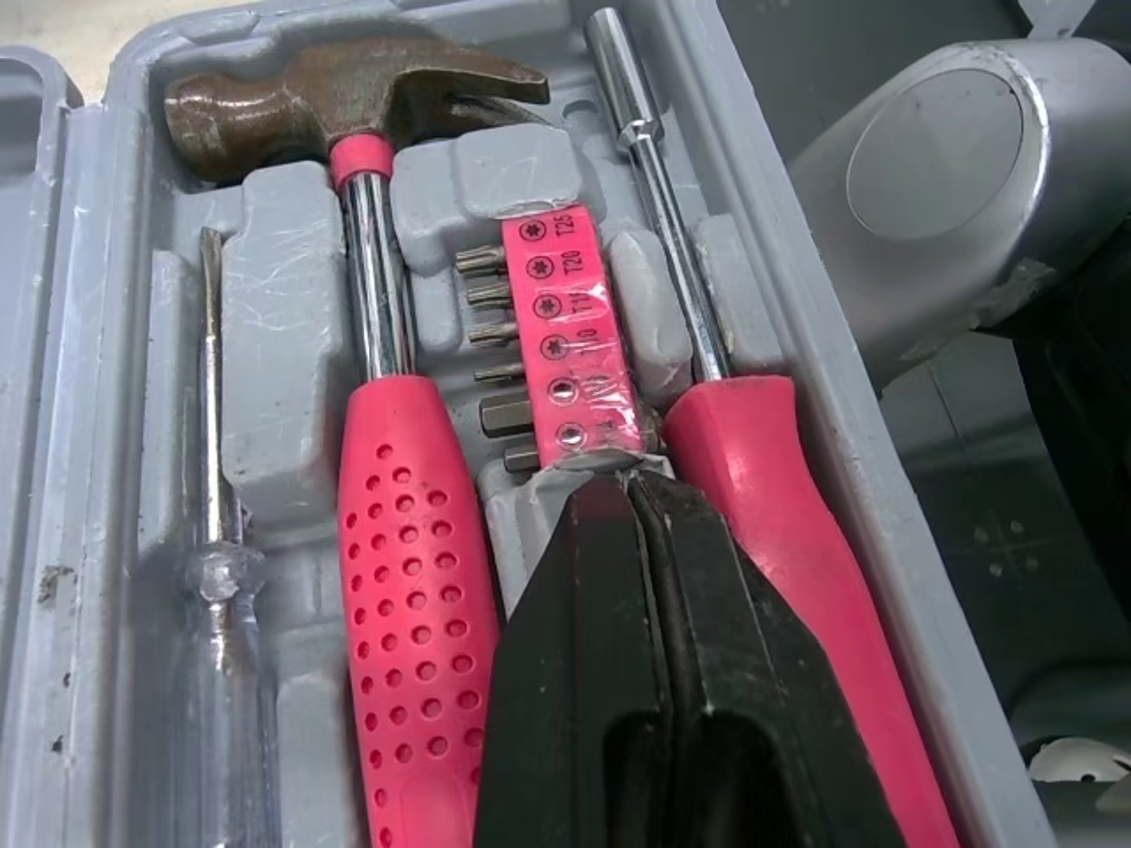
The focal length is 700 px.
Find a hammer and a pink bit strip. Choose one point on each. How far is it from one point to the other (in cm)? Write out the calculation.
Hammer: at (398, 513), depth: about 9.9 cm
Pink bit strip: at (555, 338), depth: about 11.0 cm
Offset in the image plane: about 3.4 cm
Depth offset = 11.0 - 9.9 = 1.1 cm
Straight-line distance = sqrt(offset in the image plane^2 + depth offset^2) = sqrt(3.4^2 + 1.1^2) = 3.6 cm
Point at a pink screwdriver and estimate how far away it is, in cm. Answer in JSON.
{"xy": [778, 495], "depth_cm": 9.8}
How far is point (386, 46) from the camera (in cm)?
13.2
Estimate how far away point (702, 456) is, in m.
0.10
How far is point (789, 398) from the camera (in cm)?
10.5
